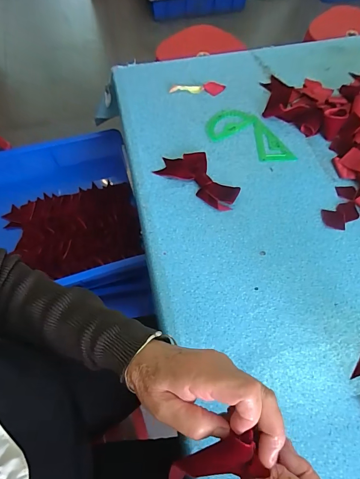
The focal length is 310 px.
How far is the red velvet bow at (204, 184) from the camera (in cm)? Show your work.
Opposite edges: (164, 158), (236, 199)
True size ≈ 13.9 cm
Size in the image = √((236 − 164)² + (199 − 158)²) = 83 px
Depth = focal length × true size ÷ size in the image = 310 × 13.9 ÷ 83 = 51.9 cm
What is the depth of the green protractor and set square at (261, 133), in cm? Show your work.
Opposite edges: (207, 120), (295, 156)
True size ≈ 17.1 cm
Size in the image = √((295 − 207)² + (156 − 120)²) = 95 px
Depth = focal length × true size ÷ size in the image = 310 × 17.1 ÷ 95 = 55.8 cm
